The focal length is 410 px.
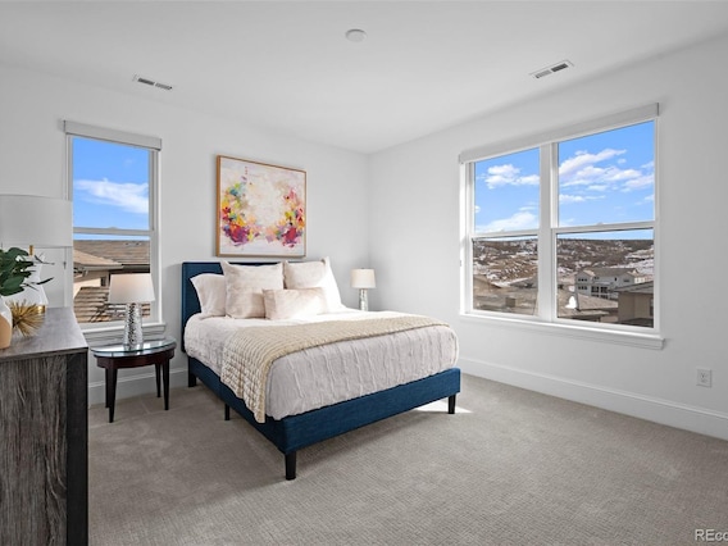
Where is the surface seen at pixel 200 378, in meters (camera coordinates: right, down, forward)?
(-1.41, 0.91, 3.51)

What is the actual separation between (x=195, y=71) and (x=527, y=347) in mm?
3622

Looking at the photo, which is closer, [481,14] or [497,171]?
[481,14]

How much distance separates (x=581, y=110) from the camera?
3.33 m

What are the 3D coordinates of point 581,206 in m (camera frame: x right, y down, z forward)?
(1.87, -0.57, 3.46)

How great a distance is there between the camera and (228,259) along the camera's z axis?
4170mm

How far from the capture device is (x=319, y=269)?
429 cm

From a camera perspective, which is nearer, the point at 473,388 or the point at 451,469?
the point at 451,469

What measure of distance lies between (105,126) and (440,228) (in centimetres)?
329

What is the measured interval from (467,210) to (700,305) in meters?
2.16

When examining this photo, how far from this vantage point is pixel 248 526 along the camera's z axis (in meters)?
1.81

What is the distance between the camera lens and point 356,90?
3454mm

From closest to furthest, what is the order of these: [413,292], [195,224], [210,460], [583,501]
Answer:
[583,501] → [210,460] → [195,224] → [413,292]

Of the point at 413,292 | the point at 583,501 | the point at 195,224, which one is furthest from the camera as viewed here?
the point at 413,292

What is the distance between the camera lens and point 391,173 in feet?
16.6

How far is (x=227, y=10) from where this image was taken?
7.81 ft

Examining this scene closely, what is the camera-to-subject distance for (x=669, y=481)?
7.01 feet

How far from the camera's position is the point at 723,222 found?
2.65 m

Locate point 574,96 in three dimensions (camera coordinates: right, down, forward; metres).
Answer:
(1.76, -1.47, 3.36)

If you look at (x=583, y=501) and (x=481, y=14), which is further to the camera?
(x=481, y=14)

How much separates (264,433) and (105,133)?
285cm

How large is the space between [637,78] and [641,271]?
1.45m

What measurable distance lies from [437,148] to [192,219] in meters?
2.68
